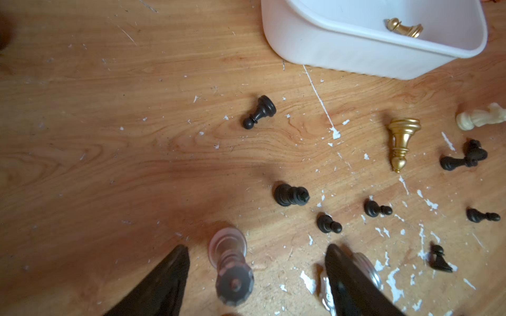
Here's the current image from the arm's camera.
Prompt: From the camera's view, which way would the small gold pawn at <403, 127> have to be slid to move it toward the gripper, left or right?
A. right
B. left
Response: B

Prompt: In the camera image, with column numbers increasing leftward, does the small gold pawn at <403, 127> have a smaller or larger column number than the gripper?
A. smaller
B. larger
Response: A

